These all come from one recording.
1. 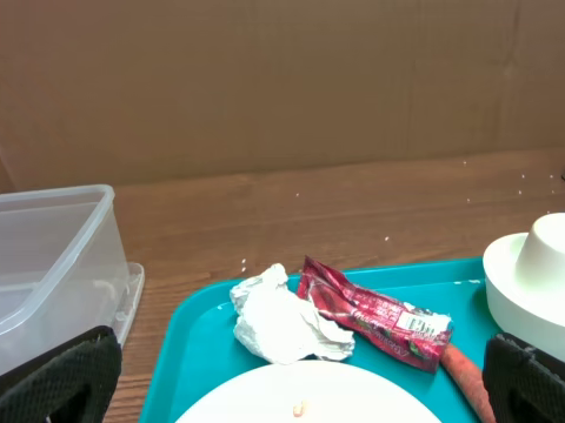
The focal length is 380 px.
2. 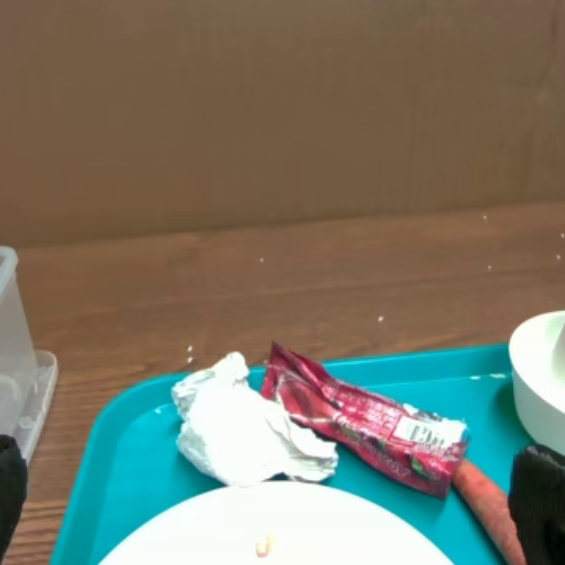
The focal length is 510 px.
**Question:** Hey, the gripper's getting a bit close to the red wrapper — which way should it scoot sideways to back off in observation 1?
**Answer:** left

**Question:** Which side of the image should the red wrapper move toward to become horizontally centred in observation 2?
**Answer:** left

